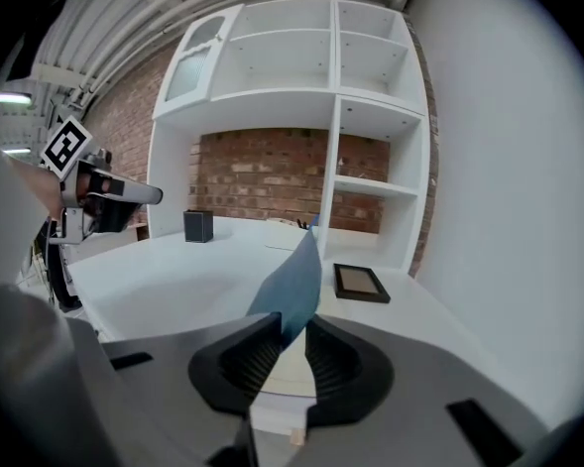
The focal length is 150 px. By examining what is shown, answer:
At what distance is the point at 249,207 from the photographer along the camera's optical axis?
28.95 inches

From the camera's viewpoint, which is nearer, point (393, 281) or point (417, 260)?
point (393, 281)

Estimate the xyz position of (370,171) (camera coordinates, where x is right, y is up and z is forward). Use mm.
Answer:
(357, 289, 616)

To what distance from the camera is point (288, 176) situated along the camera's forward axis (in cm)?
68.0

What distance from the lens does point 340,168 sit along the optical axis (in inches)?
25.19

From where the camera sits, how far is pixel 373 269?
40.7cm

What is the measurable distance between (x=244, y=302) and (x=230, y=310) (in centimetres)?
2.9

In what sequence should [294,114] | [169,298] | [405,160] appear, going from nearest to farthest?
[169,298] → [405,160] → [294,114]

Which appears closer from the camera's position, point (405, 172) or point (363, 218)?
point (405, 172)

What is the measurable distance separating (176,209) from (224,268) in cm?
53.6

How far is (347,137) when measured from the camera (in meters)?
0.604

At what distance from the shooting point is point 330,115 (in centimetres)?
44.7

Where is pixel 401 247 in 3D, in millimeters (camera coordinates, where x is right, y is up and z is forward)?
(349, -42, 417)

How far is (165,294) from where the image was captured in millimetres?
223

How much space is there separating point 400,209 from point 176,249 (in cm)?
76.7

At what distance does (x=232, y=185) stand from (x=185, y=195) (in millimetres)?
263

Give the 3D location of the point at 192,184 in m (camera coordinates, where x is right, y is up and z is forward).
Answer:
(-0.570, 0.284, 0.757)

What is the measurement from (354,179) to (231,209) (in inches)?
24.21

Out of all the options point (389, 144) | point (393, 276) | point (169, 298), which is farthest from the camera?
point (389, 144)

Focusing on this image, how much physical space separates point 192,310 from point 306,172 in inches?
25.92

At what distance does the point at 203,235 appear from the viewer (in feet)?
1.696

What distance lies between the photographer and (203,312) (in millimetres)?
204

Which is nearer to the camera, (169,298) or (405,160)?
(169,298)
